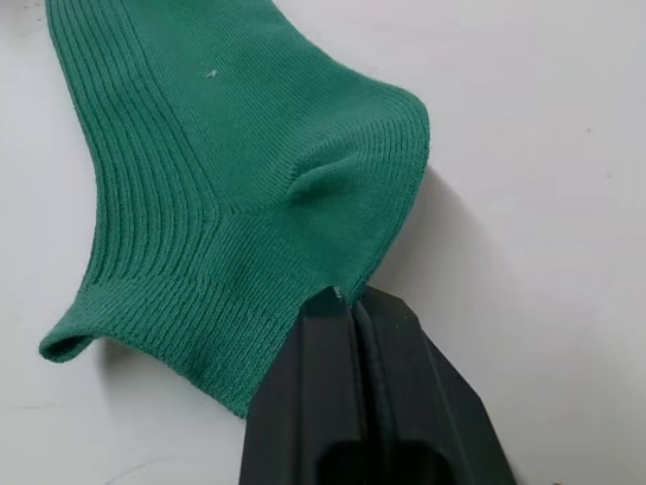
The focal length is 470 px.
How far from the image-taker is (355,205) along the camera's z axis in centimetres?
10.4

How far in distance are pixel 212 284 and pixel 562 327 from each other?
0.082m

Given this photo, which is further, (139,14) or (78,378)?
(139,14)

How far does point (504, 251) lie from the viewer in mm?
119

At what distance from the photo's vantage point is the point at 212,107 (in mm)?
136

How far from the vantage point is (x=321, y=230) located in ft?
0.351

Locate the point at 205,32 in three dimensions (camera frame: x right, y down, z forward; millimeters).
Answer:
(-39, -69, 153)

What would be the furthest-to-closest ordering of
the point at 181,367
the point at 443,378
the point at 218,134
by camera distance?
1. the point at 218,134
2. the point at 181,367
3. the point at 443,378

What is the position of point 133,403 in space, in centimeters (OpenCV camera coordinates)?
(-4.6, 3.9, 11.0)

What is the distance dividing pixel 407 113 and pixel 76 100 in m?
0.106

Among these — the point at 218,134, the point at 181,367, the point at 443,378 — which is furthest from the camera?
the point at 218,134

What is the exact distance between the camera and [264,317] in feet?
0.330

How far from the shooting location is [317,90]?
132mm

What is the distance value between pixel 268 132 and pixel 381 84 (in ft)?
0.109

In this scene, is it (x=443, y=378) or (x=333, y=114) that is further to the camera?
(x=333, y=114)

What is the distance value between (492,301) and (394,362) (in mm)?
56

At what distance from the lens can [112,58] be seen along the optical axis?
15.3cm

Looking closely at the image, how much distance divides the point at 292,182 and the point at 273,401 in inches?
2.52

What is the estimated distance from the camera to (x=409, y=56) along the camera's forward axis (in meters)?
0.162

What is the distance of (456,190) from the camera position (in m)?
0.131

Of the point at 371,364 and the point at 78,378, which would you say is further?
the point at 78,378

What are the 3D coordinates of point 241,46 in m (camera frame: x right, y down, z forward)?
(-0.026, -0.062, 0.147)

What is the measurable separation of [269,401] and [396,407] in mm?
17
